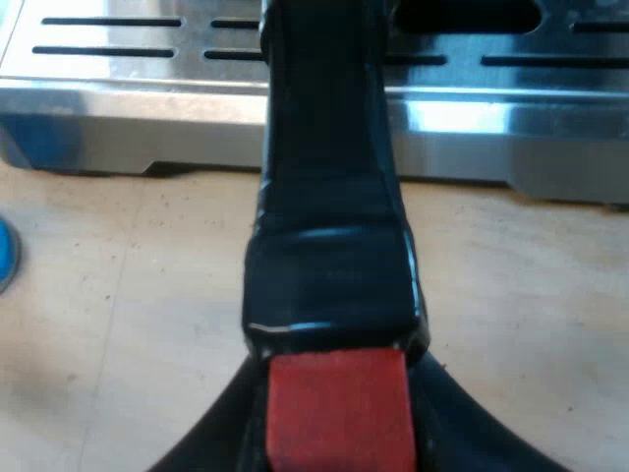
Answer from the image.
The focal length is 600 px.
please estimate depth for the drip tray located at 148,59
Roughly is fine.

The depth is 25 centimeters.

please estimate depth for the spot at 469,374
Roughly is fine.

The depth is 24 centimeters.

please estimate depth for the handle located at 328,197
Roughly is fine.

The depth is 9 centimeters.

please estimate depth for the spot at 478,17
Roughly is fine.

The depth is 24 centimeters.

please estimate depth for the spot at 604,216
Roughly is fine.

The depth is 26 centimeters.

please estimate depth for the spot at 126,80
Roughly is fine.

The depth is 25 centimeters.

